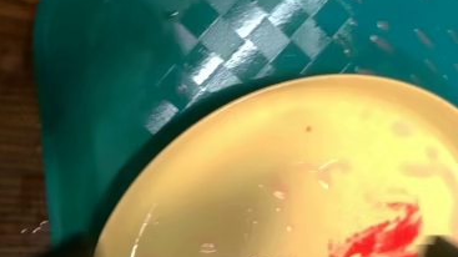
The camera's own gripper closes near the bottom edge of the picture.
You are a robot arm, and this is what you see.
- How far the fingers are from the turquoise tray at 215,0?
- 9.6 cm
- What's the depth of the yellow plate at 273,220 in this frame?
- 16.7 cm
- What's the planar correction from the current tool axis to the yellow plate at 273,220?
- Right by 0.6 cm and down by 4.2 cm
